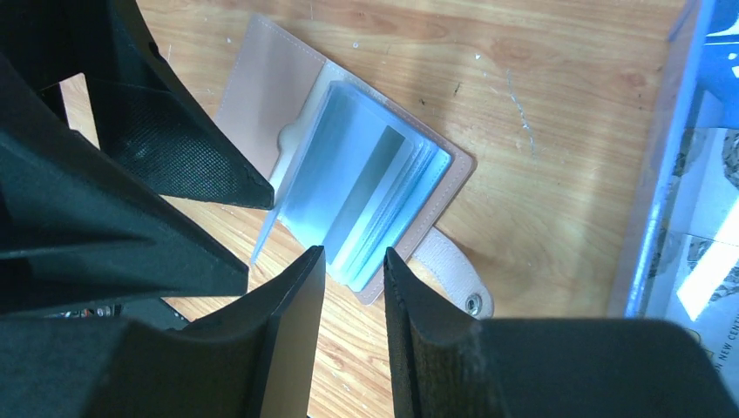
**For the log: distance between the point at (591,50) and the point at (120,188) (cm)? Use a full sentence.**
The straight-line distance between the point at (591,50) and the point at (120,188) is 18.0 cm.

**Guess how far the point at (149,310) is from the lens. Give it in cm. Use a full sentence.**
The range from the camera to the point at (149,310) is 36.0 cm.

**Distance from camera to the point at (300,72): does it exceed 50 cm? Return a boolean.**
False

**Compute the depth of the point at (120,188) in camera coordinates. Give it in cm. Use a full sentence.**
Seen from the camera, the point at (120,188) lies at a depth of 10.6 cm.

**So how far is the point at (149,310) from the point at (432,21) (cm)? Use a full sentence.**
distance from the point at (149,310) to the point at (432,21) is roughly 35.6 cm

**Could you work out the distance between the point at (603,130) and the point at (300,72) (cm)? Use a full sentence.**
The point at (300,72) lies at a distance from the point at (603,130) of about 16.5 cm.

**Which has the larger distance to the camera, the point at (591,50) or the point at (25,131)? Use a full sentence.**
Between the point at (591,50) and the point at (25,131), the one lying at greater depth is the point at (591,50).

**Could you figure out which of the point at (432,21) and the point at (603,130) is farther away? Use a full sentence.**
From the camera's viewpoint, the farther of the point at (432,21) and the point at (603,130) is the point at (432,21).

